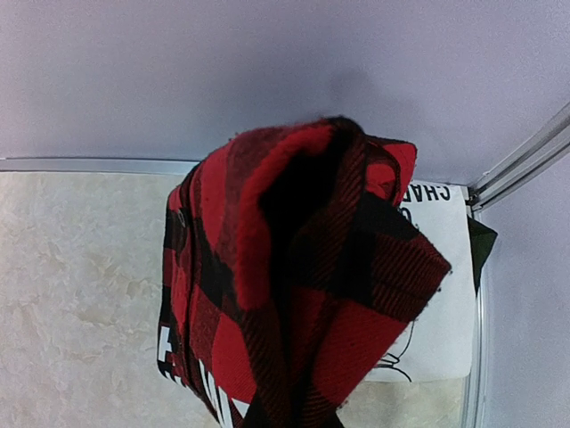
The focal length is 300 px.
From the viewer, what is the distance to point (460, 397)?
0.273 meters

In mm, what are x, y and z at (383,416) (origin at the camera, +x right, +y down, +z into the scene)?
(105, 221, 267)

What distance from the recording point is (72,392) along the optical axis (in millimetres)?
254

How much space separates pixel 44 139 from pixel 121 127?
0.144m

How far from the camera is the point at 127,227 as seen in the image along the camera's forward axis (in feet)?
1.070

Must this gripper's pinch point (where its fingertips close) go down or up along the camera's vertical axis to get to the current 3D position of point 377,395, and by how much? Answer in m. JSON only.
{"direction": "down", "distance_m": 0.143}

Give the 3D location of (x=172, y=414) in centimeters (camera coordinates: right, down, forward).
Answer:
(-12.2, 21.4, 25.9)

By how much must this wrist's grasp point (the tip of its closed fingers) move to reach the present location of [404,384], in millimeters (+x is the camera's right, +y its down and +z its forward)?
(129, 136, 187)

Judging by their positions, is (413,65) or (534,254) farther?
(534,254)

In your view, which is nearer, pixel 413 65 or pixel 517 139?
pixel 413 65

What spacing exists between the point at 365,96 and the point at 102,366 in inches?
15.30

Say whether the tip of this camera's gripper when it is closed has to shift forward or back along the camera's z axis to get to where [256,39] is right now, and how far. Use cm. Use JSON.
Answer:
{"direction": "forward", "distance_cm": 10.2}

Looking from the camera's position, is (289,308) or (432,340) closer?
(289,308)

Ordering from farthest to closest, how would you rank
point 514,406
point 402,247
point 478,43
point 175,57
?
1. point 514,406
2. point 175,57
3. point 478,43
4. point 402,247

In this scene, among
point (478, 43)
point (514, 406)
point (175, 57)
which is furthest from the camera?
point (514, 406)

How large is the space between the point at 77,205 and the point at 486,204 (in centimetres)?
56.4

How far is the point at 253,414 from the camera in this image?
2.50 inches

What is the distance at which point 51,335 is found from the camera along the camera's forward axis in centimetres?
27.4

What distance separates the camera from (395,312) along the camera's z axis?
0.059m

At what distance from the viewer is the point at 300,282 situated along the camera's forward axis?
0.219ft

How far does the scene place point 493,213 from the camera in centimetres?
36.4

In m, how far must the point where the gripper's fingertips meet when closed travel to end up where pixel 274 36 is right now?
0.203

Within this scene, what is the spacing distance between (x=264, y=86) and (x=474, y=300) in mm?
306

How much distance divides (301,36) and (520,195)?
33.1cm

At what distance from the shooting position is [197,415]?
0.261 meters

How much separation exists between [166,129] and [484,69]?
30.9cm

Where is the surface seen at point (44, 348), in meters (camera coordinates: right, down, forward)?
(-0.301, 0.168, 0.267)
